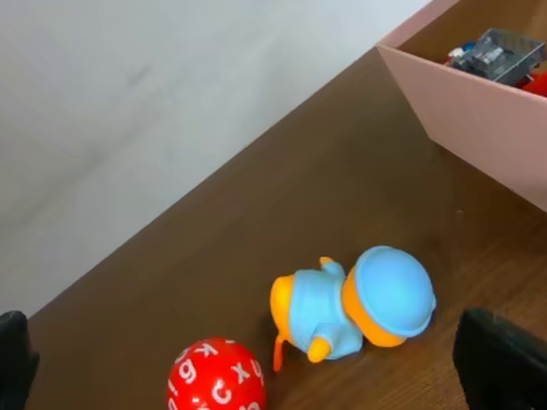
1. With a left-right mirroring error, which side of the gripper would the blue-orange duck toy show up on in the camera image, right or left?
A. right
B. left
B
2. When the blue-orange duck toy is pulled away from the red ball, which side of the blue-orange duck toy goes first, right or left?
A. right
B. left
A
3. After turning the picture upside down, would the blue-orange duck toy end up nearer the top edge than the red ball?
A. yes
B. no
B
